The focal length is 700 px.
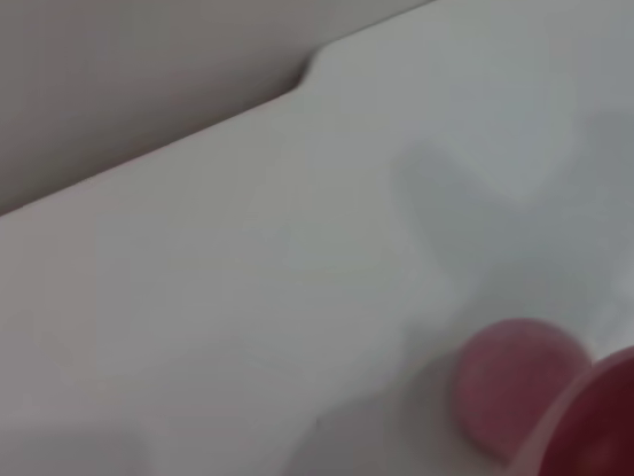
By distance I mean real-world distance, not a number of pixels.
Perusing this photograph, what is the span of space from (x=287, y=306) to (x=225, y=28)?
160 millimetres

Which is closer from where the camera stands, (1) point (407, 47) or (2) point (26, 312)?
(2) point (26, 312)

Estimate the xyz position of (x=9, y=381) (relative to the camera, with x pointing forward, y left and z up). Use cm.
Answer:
(28.5, 12.5, -5.9)

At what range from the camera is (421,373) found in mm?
336

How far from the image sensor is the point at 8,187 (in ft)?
1.171

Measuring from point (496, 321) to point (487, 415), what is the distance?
0.069 m

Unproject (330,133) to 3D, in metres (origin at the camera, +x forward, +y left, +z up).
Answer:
(0.429, -0.008, 0.064)

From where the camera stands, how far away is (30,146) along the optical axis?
347 mm

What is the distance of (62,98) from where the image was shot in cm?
33.8

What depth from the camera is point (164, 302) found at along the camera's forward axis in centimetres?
32.6

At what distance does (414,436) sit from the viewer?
0.314 meters

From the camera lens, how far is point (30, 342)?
0.298 m

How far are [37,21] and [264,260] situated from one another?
15.0 centimetres

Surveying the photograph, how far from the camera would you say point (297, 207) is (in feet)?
1.262

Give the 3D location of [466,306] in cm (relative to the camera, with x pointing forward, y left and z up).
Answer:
(36.9, -7.8, -3.6)

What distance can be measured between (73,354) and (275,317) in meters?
0.092

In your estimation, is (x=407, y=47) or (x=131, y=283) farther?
(x=407, y=47)

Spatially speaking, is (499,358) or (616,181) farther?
(616,181)

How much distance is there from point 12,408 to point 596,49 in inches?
19.57

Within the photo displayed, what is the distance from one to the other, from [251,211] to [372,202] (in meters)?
0.072

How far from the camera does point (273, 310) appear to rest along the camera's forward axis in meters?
0.338
